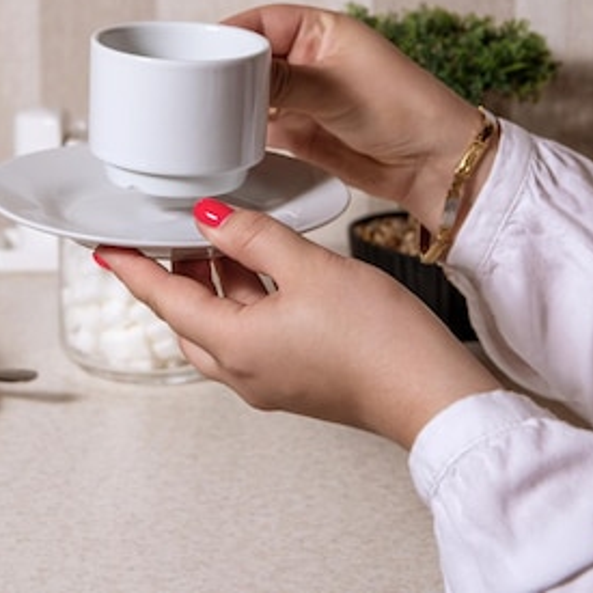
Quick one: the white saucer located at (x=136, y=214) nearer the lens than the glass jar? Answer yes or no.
yes

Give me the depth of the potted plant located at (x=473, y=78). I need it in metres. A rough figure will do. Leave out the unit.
1.29

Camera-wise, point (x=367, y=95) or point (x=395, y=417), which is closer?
point (x=395, y=417)

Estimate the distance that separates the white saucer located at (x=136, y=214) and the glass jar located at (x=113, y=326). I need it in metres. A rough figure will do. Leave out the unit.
0.18

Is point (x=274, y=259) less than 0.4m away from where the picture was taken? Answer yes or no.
no

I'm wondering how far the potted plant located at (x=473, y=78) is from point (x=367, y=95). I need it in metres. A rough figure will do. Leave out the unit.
0.20

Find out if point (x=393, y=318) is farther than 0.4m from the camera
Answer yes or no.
yes

